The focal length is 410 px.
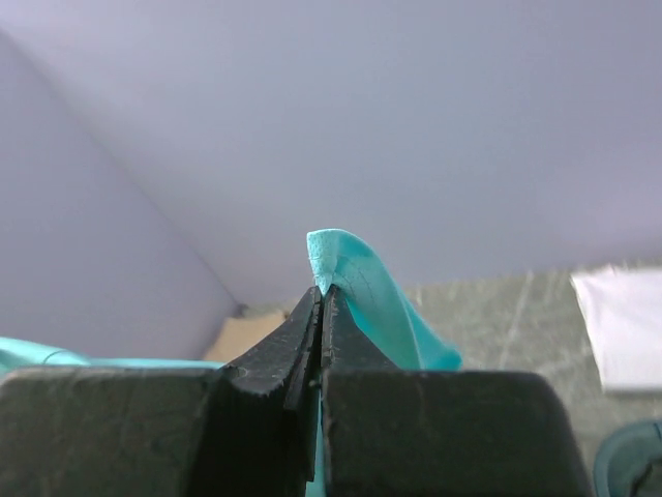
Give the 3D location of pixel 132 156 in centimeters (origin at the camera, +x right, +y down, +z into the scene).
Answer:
(-48.5, -21.1, 94.8)

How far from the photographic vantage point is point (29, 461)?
3.0 centimetres

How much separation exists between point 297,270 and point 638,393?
0.734 meters

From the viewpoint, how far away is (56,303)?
0.811 meters

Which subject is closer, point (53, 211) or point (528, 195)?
point (528, 195)

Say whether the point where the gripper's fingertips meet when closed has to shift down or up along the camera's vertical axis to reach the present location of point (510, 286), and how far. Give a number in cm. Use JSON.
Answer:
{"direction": "down", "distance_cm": 6.2}

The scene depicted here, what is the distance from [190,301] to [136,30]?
659 mm

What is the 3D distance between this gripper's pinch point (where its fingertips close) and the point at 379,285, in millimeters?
21

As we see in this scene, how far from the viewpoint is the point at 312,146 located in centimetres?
78.0

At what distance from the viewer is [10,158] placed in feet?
2.560

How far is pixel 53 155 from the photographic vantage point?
2.780 feet

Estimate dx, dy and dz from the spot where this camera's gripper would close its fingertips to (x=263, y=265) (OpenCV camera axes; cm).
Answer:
(-19.7, 3.2, 93.4)

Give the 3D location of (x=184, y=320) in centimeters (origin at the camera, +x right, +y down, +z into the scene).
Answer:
(-41.0, 19.5, 107.4)

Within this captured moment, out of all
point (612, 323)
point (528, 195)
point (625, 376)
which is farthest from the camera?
point (528, 195)

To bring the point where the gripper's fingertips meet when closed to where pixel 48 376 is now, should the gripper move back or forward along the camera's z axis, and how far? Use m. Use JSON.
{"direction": "back", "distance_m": 0.116}

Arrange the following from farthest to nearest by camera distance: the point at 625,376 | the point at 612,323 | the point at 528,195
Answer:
the point at 528,195 > the point at 612,323 > the point at 625,376

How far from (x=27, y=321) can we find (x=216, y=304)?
47.8cm

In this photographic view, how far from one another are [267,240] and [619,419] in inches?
30.27

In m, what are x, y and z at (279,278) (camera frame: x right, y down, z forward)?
(-0.161, 0.084, 1.096)

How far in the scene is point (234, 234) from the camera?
3.385 ft

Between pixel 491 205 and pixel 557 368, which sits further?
pixel 491 205

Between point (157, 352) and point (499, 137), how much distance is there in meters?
0.891

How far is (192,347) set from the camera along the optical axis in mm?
1078

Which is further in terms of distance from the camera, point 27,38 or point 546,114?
point 27,38

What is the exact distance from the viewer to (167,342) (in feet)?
3.330

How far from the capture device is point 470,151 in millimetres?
695

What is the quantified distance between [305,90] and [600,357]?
64.0 centimetres
